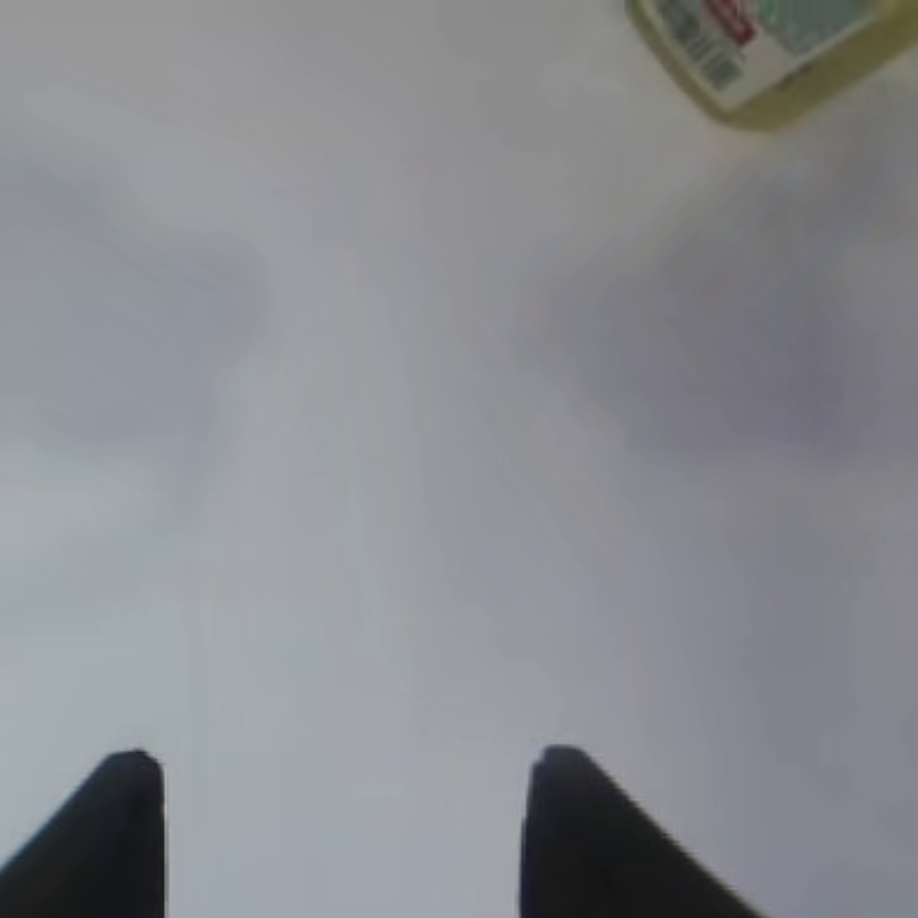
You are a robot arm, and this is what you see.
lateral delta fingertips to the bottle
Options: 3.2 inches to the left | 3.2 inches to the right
3.2 inches to the right
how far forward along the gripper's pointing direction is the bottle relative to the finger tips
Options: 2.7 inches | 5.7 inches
5.7 inches
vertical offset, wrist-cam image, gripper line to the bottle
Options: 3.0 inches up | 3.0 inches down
3.0 inches up
